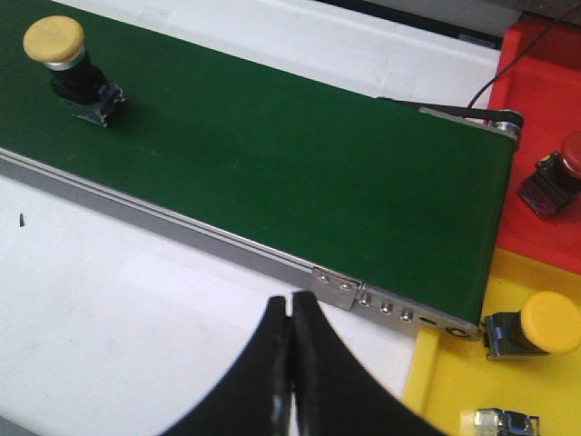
Left or right of the gripper: the yellow button located at (544, 323)? Answer: right
Tell me the distance from the camera to the red button located at (556, 177). Report lengths in cm. Leave out the unit. Answer: 34.8
How far away from the fingertips is the red tray located at (545, 119), in cm? Leave out the unit. Answer: 40.7
For pointing straight at the yellow tray located at (454, 382), is the needed shift up or down in the camera frame? Answer: down
Horizontal alignment with the red button located at (556, 177) requires moving which way, left or right? Answer: right
Ignoring left-right and up-down, how far ahead of the fingers along the tool axis is the yellow tray located at (454, 382), in cm? Leave out the unit. Answer: 16.2
